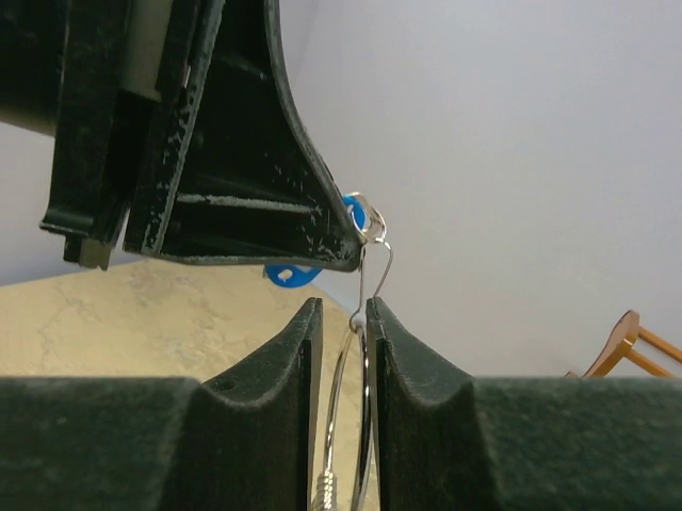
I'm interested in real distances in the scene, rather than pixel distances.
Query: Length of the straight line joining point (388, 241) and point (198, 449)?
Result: My estimate is 31.1 inches.
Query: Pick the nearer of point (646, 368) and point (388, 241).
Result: Going with point (646, 368).
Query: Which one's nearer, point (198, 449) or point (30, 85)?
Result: Point (198, 449), it seems.
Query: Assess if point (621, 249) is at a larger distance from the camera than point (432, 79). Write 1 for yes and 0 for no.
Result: 0
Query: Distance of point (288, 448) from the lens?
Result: Roughly 2.6 inches.
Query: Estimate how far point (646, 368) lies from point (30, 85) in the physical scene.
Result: Roughly 21.0 inches in a straight line.
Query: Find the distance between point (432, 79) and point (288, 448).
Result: Estimated: 29.5 inches.
